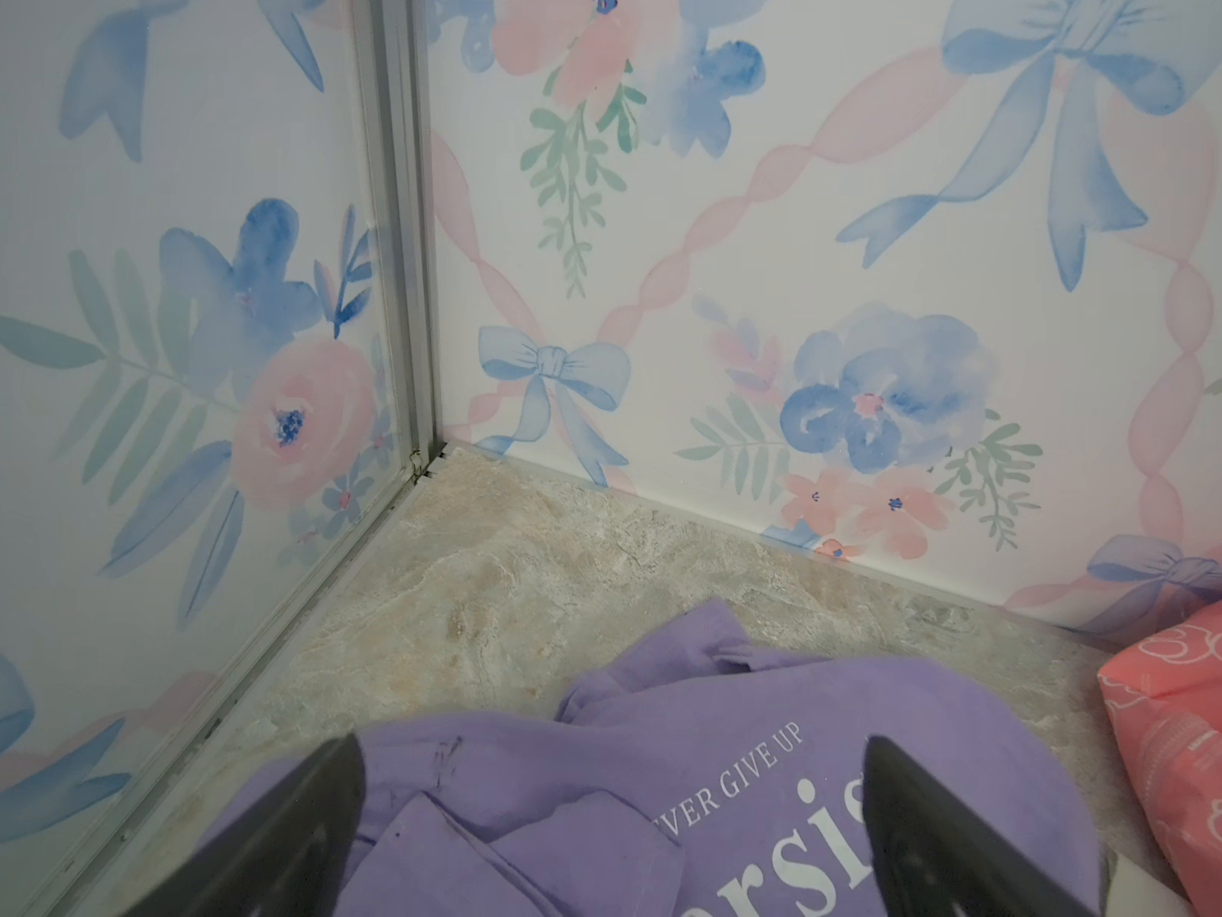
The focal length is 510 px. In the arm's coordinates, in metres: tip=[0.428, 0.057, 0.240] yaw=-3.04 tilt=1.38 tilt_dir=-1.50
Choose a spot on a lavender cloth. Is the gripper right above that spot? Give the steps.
Lavender cloth: pixel (677, 804)
Where the gripper would land: below the picture
Offset right in the picture ≈ 0.068 m
Offset up in the picture ≈ 0.068 m
Picture right, in the arm's axes = (cos(yaw), sin(yaw)) = (cos(-3.04), sin(-3.04)) = (-0.995, -0.101)
Picture up, in the arm's axes = (-sin(yaw), cos(yaw)) = (0.101, -0.995)
Move = offset right × picture right + offset up × picture up = 0.068 × (-0.995, -0.101) + 0.068 × (0.101, -0.995) = (-0.061, -0.075) m
Goal = tip + move = (0.428, 0.057) + (-0.061, -0.075) = (0.367, -0.018) m
Distance to move = √((-0.061)² + (-0.075)²) = 0.097 m
Lined up (within 0.02 m)? 0.097 ≥ 0.02, so no
